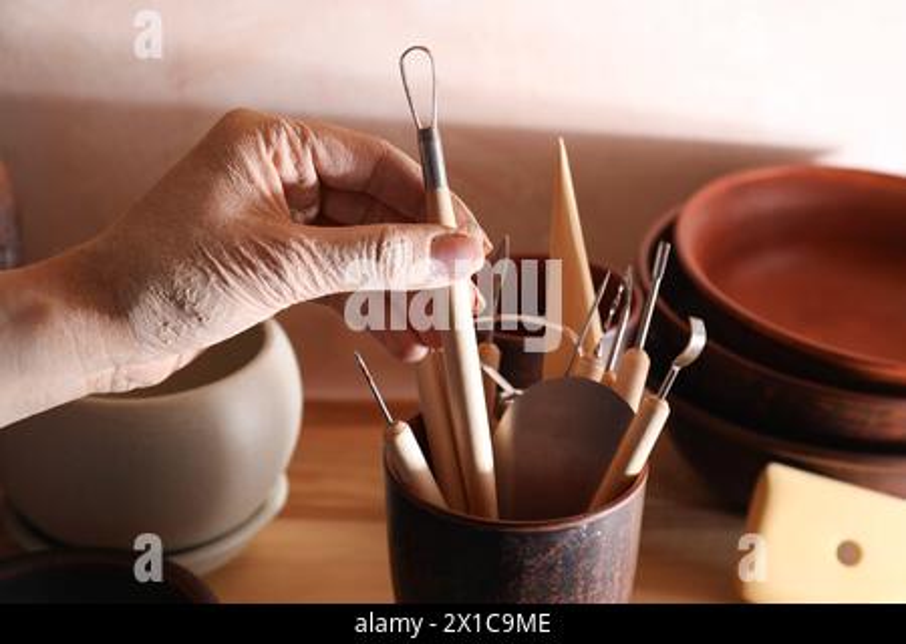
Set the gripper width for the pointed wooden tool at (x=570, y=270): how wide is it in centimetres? 1.9 cm
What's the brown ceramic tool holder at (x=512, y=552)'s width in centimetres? 8.9 cm
